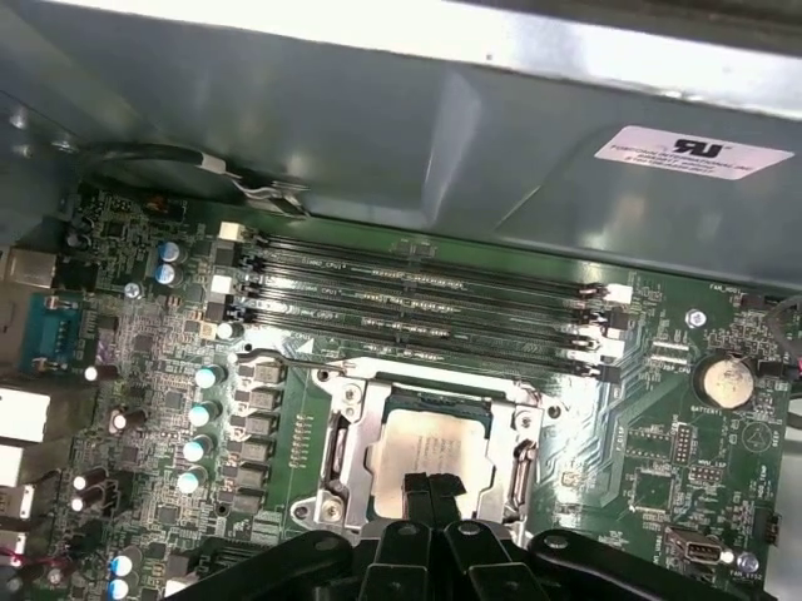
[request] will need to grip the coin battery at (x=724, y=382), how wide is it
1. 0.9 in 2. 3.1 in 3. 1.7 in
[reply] 1
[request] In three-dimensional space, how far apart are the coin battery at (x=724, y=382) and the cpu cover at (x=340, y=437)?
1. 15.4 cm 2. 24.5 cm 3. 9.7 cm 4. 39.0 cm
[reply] 1
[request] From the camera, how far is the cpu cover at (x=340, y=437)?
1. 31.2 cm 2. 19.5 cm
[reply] 2
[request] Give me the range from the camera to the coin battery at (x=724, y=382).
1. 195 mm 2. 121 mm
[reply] 1
